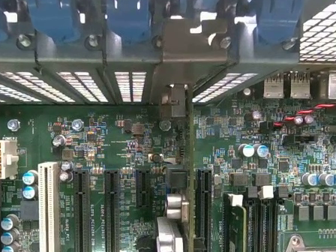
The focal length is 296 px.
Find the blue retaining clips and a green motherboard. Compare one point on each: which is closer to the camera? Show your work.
Blue retaining clips: at (132, 4), depth ≈ 7.6 cm
Green motherboard: at (124, 192), depth ≈ 20.0 cm
Compare the depths: 7.6 < 20.0
Closer: blue retaining clips
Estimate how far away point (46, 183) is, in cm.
18.5
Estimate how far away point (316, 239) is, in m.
0.208
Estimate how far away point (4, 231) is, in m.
0.191
